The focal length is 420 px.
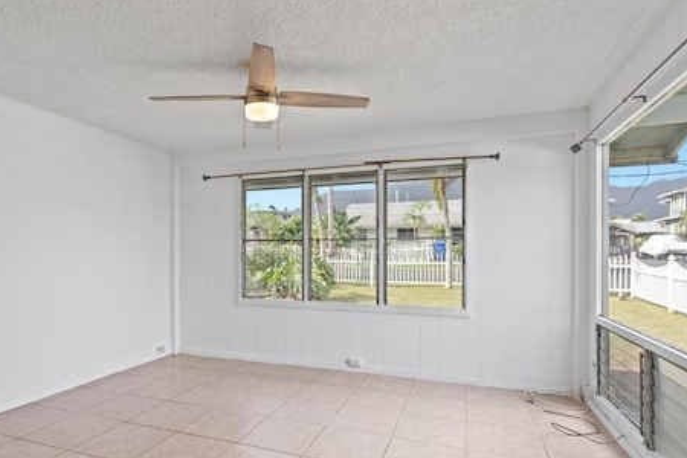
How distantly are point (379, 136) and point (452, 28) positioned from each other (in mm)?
2058

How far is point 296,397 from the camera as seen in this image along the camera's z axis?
12.1ft

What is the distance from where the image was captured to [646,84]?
8.99 ft

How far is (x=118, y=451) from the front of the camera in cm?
256

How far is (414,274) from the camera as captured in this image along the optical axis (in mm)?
4533

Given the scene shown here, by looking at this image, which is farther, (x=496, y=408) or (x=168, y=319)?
(x=168, y=319)

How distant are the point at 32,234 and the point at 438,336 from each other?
13.0 feet

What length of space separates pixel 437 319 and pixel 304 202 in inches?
77.7

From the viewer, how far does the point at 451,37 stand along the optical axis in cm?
266

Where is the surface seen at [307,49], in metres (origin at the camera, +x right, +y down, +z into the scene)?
(-0.24, -1.14, 2.69)

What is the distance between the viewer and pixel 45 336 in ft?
11.4

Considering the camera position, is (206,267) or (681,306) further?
(206,267)

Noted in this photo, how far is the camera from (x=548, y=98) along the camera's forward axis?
3797 mm

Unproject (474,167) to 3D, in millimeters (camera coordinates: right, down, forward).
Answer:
(1269, -605, 4342)

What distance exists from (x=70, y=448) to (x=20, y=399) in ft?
3.67

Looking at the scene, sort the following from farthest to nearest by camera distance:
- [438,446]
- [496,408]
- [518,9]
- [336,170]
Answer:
[336,170], [496,408], [438,446], [518,9]

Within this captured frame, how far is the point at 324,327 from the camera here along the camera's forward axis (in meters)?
4.69

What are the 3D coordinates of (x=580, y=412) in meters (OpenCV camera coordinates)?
(1.91, 1.51, 3.56)

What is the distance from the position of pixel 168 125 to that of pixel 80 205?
3.91 feet

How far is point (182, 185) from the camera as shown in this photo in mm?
5278

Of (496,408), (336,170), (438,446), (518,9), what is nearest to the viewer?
(518,9)

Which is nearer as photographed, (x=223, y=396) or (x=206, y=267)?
(x=223, y=396)

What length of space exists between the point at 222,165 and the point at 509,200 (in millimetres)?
3279
